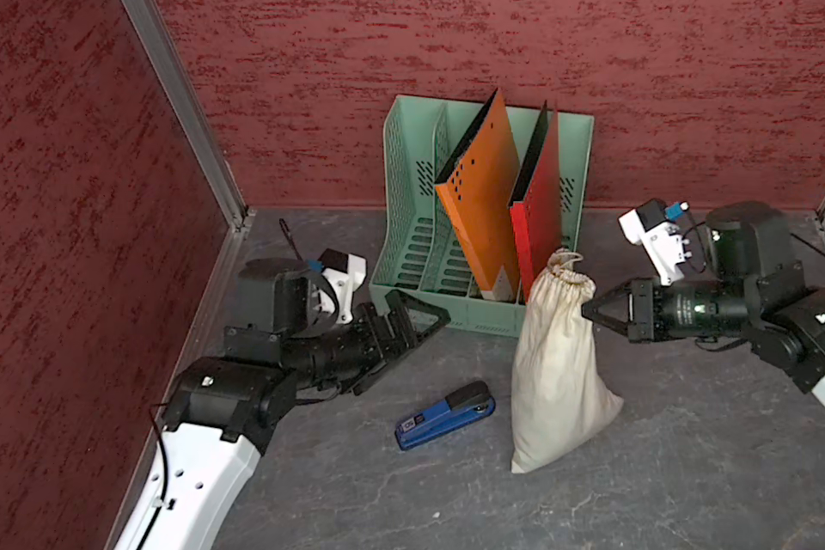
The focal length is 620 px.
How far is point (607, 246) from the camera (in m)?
1.190
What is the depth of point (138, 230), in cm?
94.8
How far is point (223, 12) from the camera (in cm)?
95.4
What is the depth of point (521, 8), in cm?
93.8
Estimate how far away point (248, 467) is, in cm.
48.9
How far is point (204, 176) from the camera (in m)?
1.161
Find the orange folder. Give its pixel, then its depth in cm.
(481, 181), 93.3 cm
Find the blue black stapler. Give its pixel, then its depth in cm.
(472, 402), 94.8 cm
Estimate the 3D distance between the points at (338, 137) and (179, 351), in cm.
46.7
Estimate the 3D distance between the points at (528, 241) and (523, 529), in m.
0.396
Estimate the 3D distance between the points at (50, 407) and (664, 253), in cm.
75.8
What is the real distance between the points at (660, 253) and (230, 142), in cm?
87.0
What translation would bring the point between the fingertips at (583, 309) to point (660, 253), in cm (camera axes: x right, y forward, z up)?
7.1, -5.8, 6.1
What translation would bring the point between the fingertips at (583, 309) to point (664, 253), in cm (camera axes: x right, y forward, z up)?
7.6, -5.5, 6.1
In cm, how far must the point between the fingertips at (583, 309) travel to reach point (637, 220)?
11.7
